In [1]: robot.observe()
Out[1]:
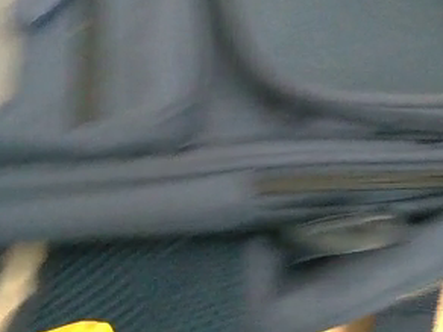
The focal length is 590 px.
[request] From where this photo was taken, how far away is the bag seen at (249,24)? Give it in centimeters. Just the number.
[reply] 22.1
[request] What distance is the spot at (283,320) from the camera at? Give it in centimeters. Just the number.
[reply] 17.8
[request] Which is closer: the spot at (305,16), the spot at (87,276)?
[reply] spot at (87,276)
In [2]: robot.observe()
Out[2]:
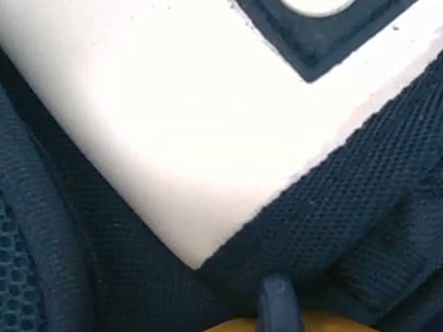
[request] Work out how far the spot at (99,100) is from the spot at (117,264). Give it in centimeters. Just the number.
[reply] 2.7
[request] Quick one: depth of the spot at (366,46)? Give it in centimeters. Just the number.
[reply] 8.5
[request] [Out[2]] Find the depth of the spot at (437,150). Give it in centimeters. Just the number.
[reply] 8.3
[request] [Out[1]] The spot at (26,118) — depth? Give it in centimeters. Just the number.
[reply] 20.0
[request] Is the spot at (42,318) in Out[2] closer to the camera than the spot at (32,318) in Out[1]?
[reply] yes
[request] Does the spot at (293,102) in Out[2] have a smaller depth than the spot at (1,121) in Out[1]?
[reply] yes
